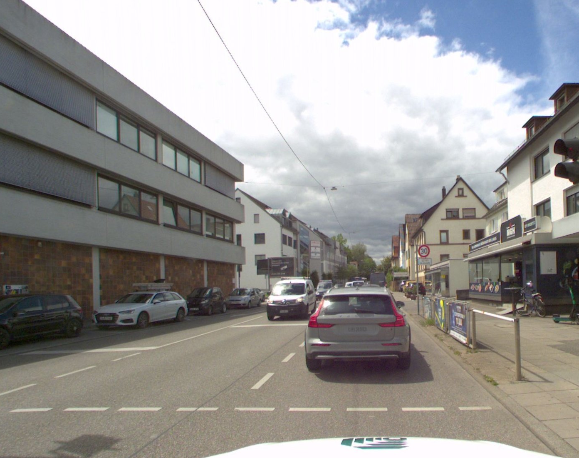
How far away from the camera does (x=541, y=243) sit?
14.0 metres

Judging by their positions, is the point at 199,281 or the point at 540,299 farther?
the point at 199,281

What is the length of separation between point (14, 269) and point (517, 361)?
17.9 m

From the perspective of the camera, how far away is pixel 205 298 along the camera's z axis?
23171 mm

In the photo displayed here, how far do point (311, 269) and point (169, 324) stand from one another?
54.8 metres

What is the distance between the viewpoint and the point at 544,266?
1384 cm

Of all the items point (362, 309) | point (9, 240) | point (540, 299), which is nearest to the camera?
point (362, 309)

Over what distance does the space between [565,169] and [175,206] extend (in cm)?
2747

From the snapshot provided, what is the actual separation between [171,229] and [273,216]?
125ft

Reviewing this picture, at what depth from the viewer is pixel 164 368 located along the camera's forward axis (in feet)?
25.6

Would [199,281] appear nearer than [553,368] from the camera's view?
No

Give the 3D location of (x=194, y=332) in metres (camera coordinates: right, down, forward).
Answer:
(-3.16, 3.59, 14.52)

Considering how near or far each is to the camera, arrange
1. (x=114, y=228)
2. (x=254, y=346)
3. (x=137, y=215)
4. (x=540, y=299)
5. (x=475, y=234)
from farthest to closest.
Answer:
(x=475, y=234), (x=137, y=215), (x=114, y=228), (x=540, y=299), (x=254, y=346)

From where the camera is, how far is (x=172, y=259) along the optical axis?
2725 centimetres

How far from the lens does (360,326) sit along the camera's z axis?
618 cm

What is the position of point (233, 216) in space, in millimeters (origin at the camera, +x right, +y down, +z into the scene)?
(-4221, -807, 35172)

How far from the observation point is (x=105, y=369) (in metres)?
8.07

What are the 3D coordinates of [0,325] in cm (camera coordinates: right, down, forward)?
(-759, 268, 1239)

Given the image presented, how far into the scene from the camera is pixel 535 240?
1397 cm

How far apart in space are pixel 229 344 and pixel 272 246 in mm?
52725

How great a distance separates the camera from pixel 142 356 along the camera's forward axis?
9593 mm

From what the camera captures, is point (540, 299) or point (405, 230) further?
point (405, 230)

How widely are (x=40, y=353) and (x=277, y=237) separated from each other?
5207 centimetres
